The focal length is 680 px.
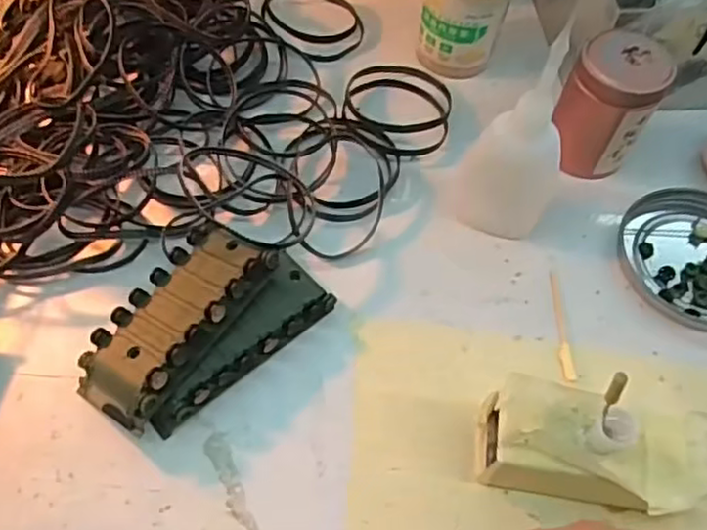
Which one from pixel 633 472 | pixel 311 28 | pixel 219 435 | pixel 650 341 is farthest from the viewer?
pixel 311 28

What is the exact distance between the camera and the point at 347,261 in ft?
1.110

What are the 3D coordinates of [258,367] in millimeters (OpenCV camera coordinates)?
(-44, 47, 309)

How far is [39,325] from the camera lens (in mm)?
310

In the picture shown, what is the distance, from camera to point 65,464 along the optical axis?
278 mm

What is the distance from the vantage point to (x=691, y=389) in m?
0.311

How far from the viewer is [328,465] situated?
284 mm

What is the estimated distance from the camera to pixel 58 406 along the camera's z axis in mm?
291

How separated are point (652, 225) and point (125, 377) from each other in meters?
0.271

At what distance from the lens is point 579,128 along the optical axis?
356mm

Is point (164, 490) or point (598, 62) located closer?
point (164, 490)

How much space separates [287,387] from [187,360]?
48 millimetres

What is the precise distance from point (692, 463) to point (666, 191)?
162 millimetres

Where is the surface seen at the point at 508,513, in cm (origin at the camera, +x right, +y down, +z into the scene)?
(6.3, 10.1, 27.9)

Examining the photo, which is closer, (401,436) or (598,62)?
(401,436)

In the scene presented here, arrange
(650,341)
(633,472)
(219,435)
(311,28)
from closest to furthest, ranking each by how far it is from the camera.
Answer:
(633,472) → (219,435) → (650,341) → (311,28)

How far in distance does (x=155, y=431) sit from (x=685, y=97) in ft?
1.137

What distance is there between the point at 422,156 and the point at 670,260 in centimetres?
13.7

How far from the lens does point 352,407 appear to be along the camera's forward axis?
0.298 m

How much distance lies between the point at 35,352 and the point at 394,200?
0.191 meters

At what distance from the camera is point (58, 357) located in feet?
0.993

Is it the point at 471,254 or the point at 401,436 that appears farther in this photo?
the point at 471,254

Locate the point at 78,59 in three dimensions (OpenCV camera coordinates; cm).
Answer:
(-14.3, -10.8, 34.7)
